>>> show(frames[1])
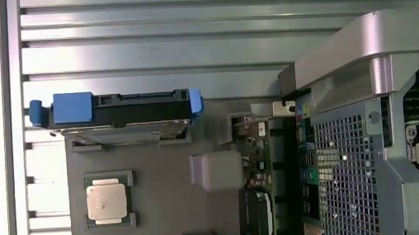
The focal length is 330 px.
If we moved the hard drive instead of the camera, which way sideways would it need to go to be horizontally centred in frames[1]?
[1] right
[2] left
1
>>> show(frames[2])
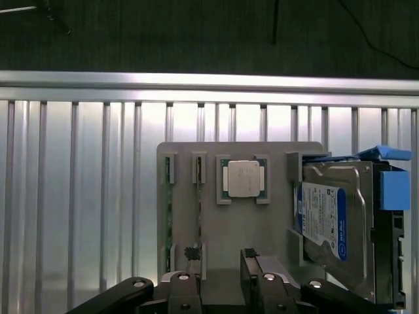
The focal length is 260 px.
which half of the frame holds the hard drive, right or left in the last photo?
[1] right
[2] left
1
